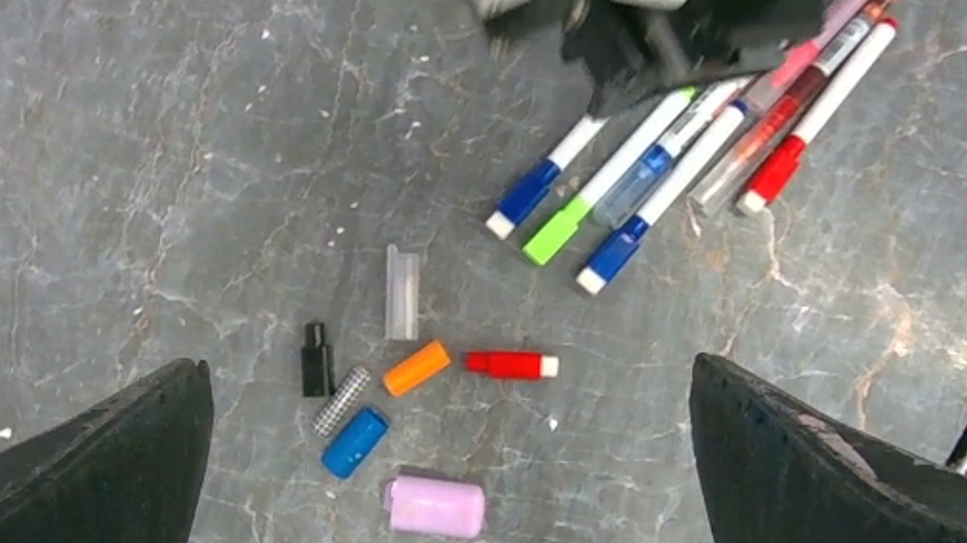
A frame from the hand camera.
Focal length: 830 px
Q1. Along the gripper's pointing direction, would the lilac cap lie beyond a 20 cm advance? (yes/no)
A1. no

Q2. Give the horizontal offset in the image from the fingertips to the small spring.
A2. left 4 cm

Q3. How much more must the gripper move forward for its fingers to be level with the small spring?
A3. 12 cm

